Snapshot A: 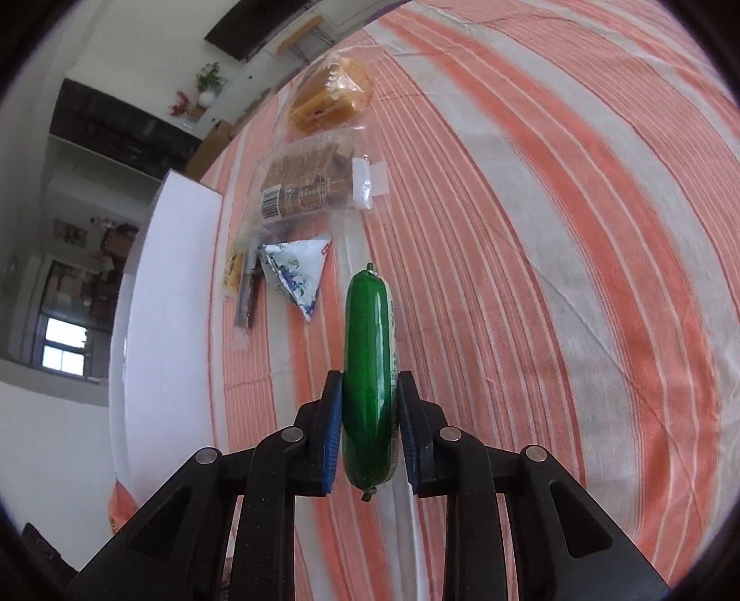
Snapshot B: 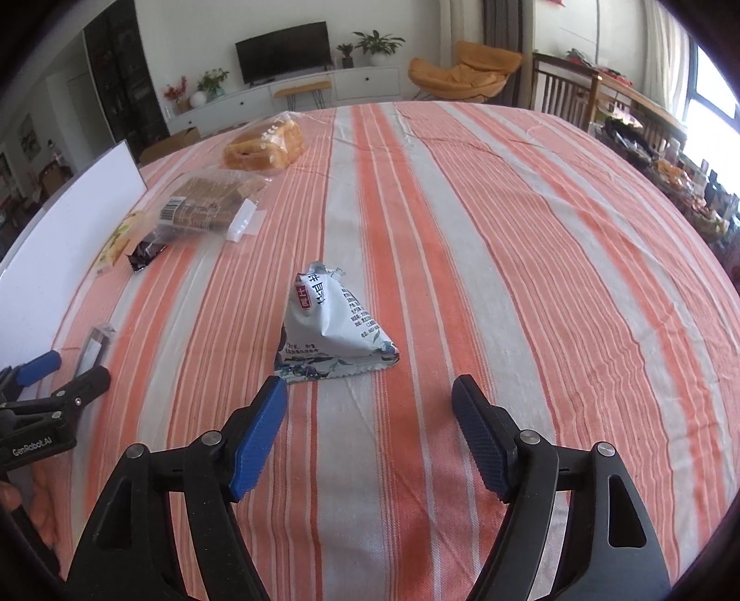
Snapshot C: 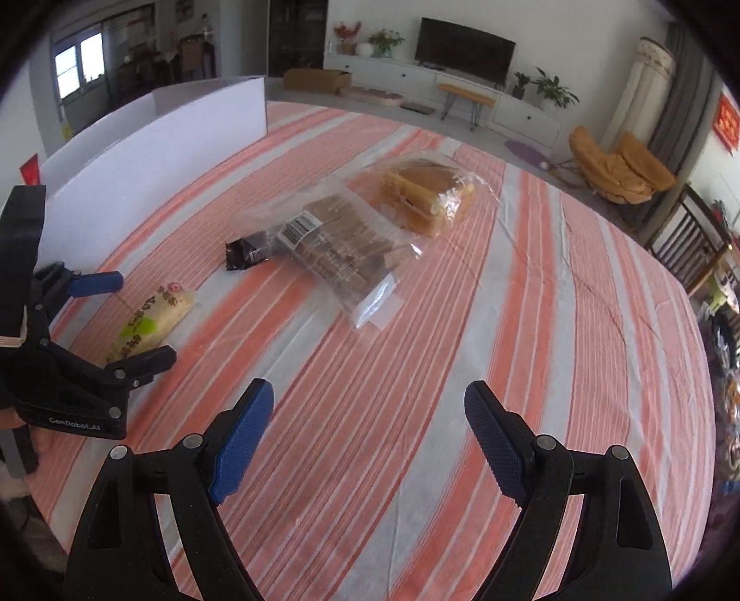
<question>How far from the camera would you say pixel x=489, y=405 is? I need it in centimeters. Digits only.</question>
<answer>9</answer>
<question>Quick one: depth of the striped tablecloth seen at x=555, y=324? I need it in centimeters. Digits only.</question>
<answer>22</answer>
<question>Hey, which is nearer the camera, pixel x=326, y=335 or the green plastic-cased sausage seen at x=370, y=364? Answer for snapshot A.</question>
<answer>green plastic-cased sausage seen at x=370, y=364</answer>
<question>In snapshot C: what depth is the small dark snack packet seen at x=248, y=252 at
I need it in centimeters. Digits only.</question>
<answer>20</answer>
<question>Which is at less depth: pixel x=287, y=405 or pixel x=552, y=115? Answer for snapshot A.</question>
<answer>pixel x=552, y=115</answer>
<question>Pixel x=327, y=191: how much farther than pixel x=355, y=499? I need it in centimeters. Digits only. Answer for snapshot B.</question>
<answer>14</answer>
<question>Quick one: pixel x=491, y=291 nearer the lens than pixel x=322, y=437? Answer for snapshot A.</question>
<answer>No</answer>
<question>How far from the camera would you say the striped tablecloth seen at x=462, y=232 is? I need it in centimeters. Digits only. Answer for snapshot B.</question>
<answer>19</answer>
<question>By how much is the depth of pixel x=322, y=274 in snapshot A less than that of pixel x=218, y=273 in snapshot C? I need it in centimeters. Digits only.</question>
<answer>3</answer>
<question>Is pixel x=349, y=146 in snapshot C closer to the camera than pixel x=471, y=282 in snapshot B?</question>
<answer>No</answer>
